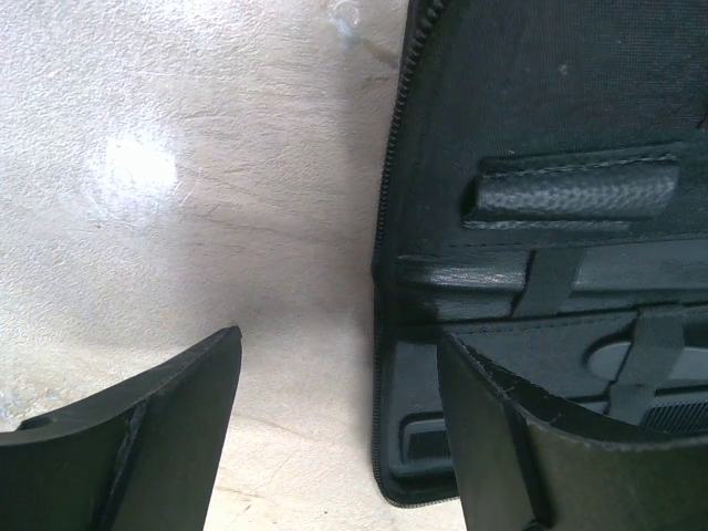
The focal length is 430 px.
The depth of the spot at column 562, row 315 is 0.154 m.
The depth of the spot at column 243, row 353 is 0.155 m.
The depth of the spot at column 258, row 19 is 0.108 m.
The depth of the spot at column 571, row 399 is 0.175 m.
